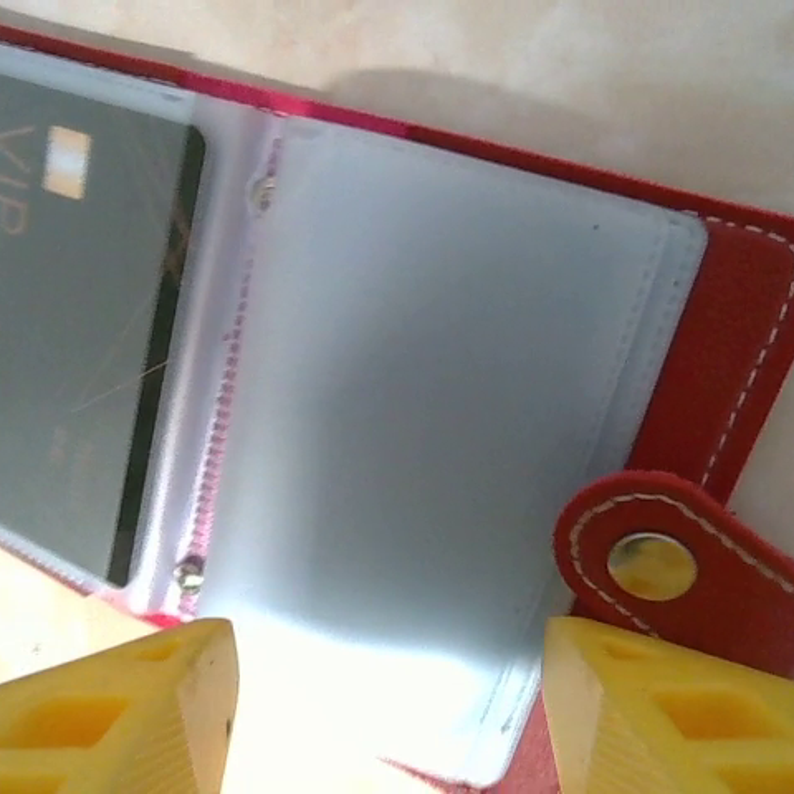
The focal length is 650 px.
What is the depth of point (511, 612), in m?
0.10
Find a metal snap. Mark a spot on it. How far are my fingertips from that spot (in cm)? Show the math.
Where the fingertips would meet: pixel (390, 649), depth ≈ 9.3 cm
Metal snap: pixel (685, 571), depth ≈ 7.9 cm
Forward = object depth - fingertip depth = 7.9 - 9.3 = -1.4 cm
Right of the fingertips ≈ 3.6 cm
Down from the fingertips ≈ -1.5 cm
Distance = √(forward² + right² + down²) = √((-1.4)² + 3.6² + (-1.5)²) = 4.1 cm
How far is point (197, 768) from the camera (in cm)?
7.8
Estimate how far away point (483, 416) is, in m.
0.09
